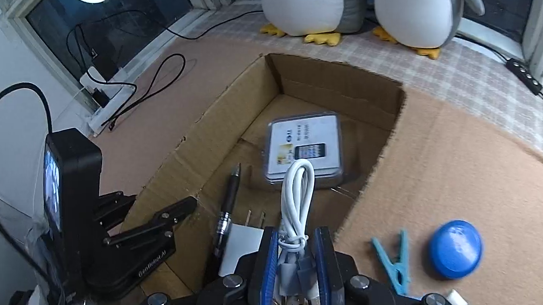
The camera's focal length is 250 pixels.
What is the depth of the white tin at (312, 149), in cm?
22.7
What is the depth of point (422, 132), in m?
0.235
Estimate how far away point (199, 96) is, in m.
0.353
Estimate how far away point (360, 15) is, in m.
0.316
